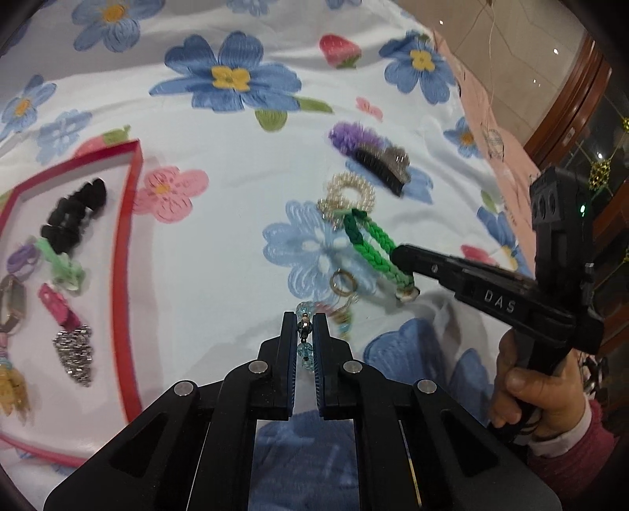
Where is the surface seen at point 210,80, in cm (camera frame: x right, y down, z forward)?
(-15.8, -30.3, 30.8)

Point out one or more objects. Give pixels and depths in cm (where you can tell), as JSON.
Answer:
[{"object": "gold ring", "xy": [343, 282]}, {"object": "pastel bead bracelet", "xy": [304, 309]}, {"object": "black scrunchie", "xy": [74, 219]}, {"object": "red-rimmed tray", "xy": [125, 244], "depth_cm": 14.8}]

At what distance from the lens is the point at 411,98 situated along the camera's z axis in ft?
1.523

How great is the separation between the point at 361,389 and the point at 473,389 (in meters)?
0.174

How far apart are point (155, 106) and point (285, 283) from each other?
0.307 m

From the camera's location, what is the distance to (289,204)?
0.222 metres

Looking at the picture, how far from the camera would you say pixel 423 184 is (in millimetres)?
326

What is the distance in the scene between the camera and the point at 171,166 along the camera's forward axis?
0.206 meters

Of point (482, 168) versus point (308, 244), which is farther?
point (482, 168)

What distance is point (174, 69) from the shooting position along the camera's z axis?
27.5 centimetres

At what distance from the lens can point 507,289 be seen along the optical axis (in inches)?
4.24

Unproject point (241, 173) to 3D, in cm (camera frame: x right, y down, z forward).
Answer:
(-6.2, -8.5, 22.6)

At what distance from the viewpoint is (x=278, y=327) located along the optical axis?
0.518 feet

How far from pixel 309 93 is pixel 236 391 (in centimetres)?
48.2

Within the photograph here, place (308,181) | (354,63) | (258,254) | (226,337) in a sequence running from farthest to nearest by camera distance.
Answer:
(354,63) → (308,181) → (258,254) → (226,337)

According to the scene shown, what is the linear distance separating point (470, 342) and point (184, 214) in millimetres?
290

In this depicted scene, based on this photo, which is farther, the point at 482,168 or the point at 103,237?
the point at 482,168

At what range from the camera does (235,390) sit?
0.066m
